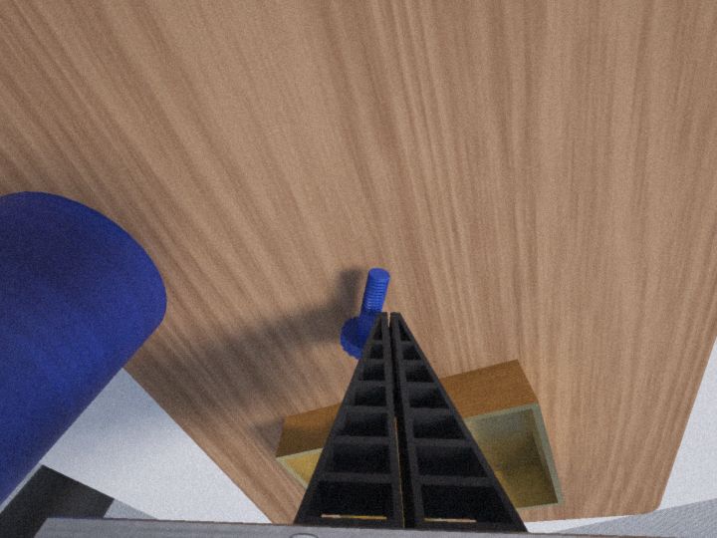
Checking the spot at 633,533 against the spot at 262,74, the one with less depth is the spot at 262,74.
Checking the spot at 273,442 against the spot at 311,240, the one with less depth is the spot at 311,240.
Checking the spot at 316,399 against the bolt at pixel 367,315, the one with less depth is the bolt at pixel 367,315.
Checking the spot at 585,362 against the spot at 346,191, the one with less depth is the spot at 346,191.
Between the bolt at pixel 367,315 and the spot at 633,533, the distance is 2451 millimetres.
